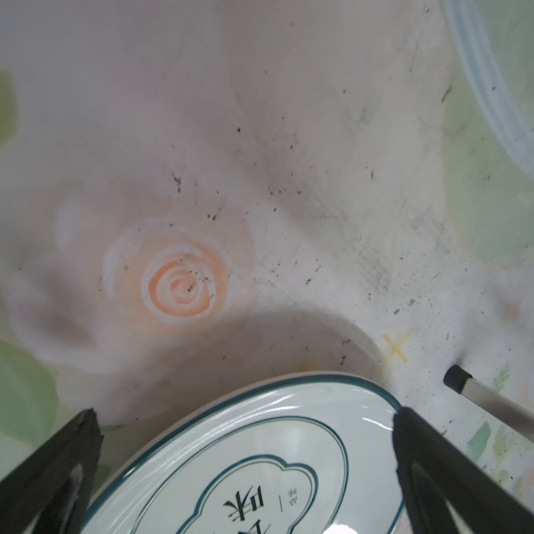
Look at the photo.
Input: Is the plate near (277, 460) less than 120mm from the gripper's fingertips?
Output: yes
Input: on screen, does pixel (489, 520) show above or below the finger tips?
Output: below
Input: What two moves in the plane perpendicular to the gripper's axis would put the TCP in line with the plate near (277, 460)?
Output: 2cm right, 8cm down
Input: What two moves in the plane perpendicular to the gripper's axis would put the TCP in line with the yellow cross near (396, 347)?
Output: 9cm right, 4cm down
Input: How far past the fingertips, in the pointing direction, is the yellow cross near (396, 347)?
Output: 8cm
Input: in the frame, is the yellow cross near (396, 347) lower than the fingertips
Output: no
